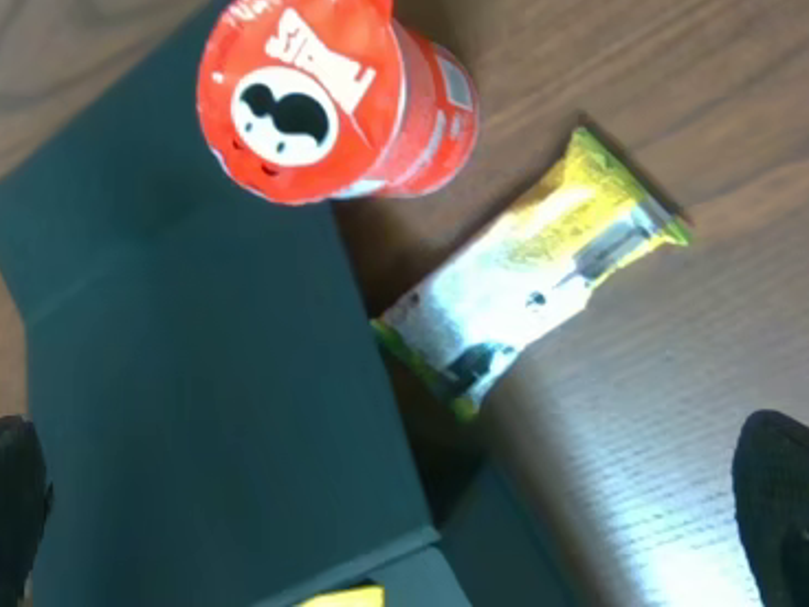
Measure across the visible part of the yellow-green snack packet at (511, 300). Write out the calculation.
Real span ≈ 11.4 cm
Opposite edges: (427, 381), (638, 181)
Apparent span = sqrt((638 - 427)^2 + (381 - 181)^2) = 291 px
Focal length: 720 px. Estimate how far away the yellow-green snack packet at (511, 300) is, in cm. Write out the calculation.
Distance = focal length * real span / apparent span = 720 * 11.4 / 291 = 28.2 cm
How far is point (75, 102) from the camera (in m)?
0.37
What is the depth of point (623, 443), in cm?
28.1
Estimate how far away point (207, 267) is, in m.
0.32
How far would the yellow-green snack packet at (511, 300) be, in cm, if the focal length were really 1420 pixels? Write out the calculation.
Distance = focal length * real span / apparent span = 1420 * 11.4 / 291 = 55.6 cm
